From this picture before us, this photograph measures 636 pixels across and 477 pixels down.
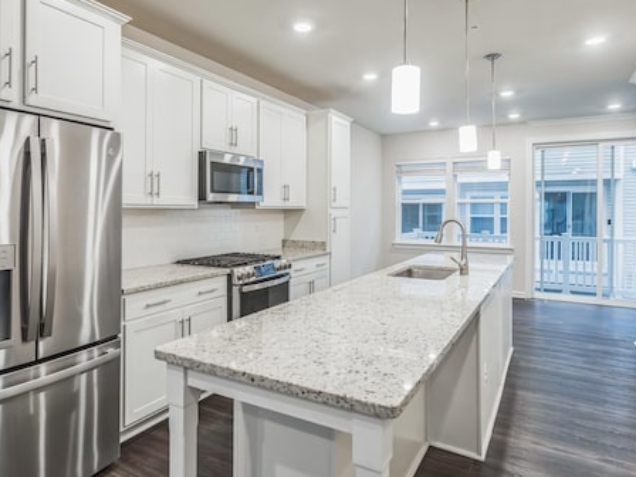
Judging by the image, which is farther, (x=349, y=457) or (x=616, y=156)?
(x=616, y=156)

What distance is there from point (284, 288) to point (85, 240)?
1.94m

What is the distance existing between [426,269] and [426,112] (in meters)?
3.17

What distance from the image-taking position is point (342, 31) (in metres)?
3.03

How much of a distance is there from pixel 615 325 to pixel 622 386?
78.1 inches

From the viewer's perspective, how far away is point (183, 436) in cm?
140

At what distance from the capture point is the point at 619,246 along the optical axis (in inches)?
233

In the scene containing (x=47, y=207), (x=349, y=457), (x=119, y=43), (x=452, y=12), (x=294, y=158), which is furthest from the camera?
(x=294, y=158)

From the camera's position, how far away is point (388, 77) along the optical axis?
4.07 m

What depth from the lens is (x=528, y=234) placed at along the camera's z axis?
20.4ft

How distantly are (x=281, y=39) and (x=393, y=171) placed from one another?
4313 mm

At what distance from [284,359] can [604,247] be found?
20.4 ft

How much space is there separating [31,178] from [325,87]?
3.25 meters

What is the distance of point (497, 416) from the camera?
2871mm

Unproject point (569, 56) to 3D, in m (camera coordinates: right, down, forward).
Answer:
(2.15, -1.57, 3.53)

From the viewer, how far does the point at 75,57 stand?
2.08m

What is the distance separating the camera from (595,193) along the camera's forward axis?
19.6 ft

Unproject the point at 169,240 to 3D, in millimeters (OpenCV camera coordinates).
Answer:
(-1219, 10, 3433)

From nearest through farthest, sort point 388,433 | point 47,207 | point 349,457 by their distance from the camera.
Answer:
point 388,433 < point 349,457 < point 47,207

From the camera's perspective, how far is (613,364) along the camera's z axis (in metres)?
3.81

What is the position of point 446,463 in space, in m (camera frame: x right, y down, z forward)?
(0.70, 1.21, 2.36)

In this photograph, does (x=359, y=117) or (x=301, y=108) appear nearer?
(x=301, y=108)

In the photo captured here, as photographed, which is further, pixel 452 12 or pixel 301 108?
pixel 301 108
